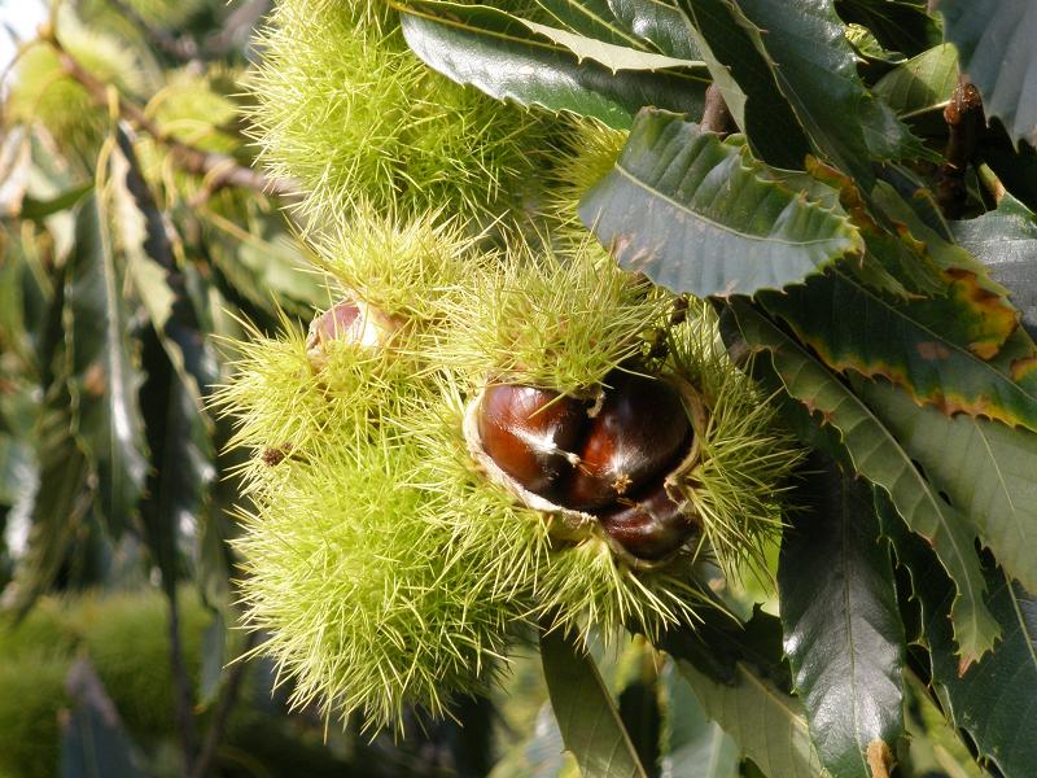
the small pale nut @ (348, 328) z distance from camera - 31.8 cm.
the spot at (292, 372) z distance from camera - 31.7 cm.
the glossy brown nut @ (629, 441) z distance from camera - 29.0 cm.
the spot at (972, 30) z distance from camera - 26.6 cm.
